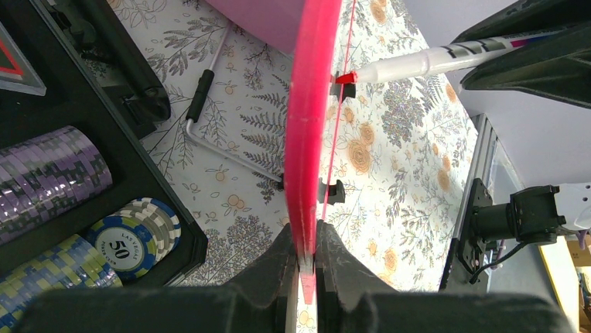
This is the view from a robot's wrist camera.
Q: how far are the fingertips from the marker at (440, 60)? 3.4 in.
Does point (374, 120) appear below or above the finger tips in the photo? Above.
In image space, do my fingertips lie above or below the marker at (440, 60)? Below.
